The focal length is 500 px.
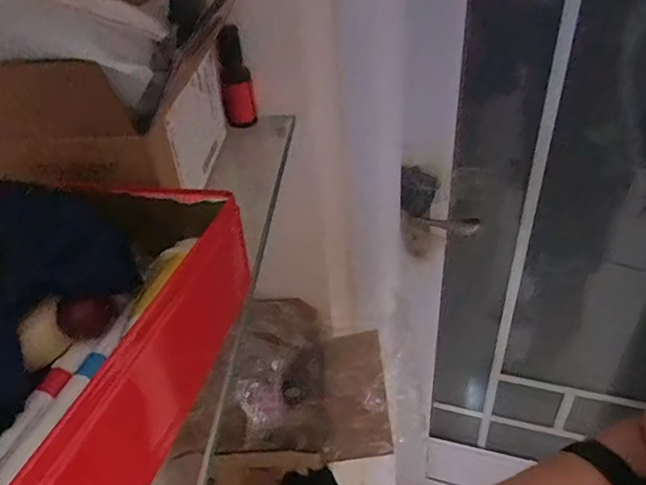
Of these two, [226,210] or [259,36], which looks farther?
[259,36]

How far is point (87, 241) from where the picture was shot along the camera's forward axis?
24.6cm

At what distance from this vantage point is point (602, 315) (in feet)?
3.00

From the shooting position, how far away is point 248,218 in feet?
1.74

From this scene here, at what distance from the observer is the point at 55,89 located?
10.44 inches

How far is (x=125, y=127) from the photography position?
27.2cm

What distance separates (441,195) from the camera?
2.683ft

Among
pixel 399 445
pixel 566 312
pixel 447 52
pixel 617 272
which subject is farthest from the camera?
pixel 566 312

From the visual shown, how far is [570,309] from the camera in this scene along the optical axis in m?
0.91

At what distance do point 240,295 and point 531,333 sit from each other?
847mm

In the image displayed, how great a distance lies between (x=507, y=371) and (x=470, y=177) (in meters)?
0.47

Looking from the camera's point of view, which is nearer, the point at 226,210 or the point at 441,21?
the point at 226,210

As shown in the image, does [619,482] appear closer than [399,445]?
Yes

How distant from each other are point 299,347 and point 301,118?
29.8cm

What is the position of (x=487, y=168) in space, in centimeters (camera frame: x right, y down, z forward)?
(25.9, -11.7, 78.7)

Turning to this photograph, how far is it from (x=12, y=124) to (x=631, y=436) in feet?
1.54

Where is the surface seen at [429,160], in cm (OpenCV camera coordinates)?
(16.4, -12.5, 76.7)

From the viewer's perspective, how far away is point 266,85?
1.739 ft

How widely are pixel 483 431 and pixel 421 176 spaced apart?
70.7 cm

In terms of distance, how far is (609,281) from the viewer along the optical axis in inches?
33.28

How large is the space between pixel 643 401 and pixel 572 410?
13.7cm

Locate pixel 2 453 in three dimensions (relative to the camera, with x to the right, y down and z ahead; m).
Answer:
(-0.126, 0.083, 0.197)

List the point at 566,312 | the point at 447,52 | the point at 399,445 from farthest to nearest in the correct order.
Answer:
1. the point at 566,312
2. the point at 447,52
3. the point at 399,445
